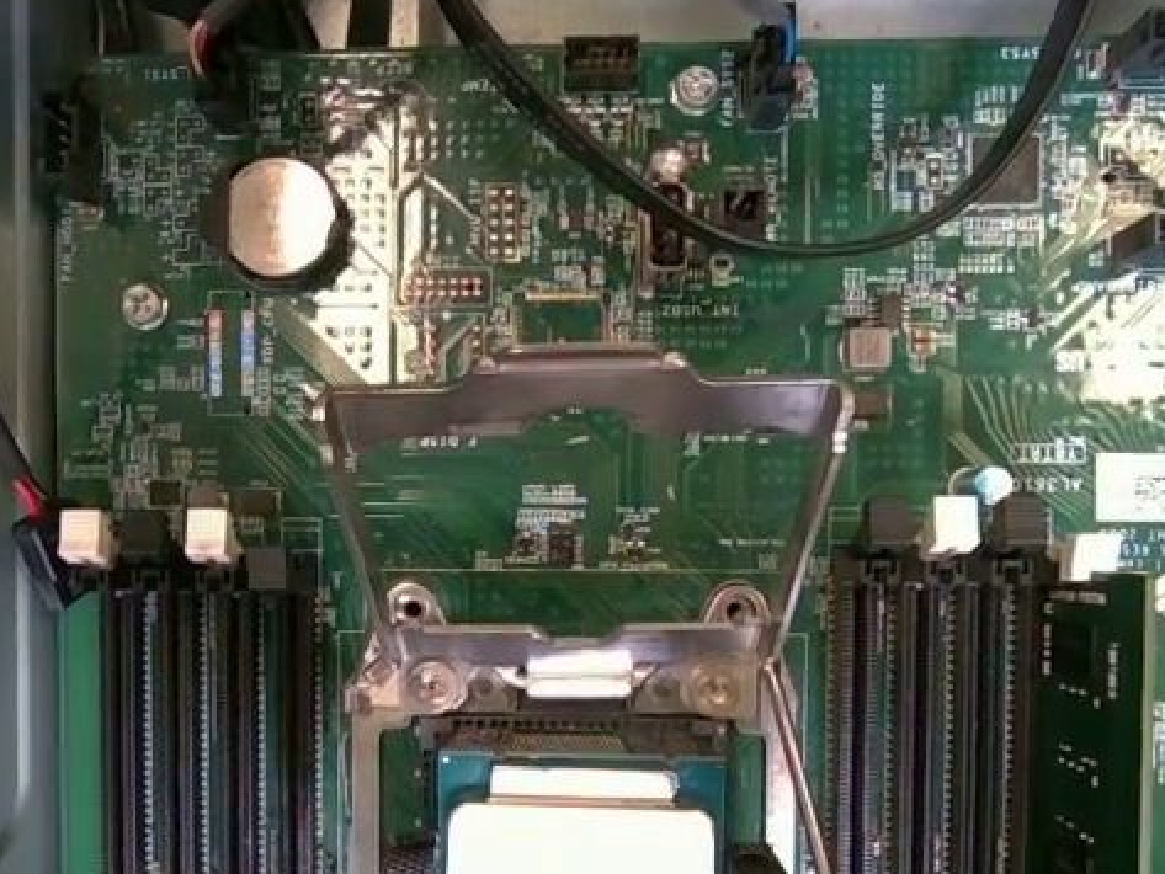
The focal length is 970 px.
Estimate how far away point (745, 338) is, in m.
0.164
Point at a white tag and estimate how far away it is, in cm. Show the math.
Location: (1139, 486)
Endpoints: (1135, 454), (1135, 523)
Apparent span = 523 - 454 = 69 px
True span: about 1.2 cm
Depth = focal length * true span / apparent span = 970 * 1.2 / 69 = 16.9 cm
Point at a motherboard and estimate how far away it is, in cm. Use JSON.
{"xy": [555, 510], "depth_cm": 16.7}
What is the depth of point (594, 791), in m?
0.153
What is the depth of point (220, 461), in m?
0.169
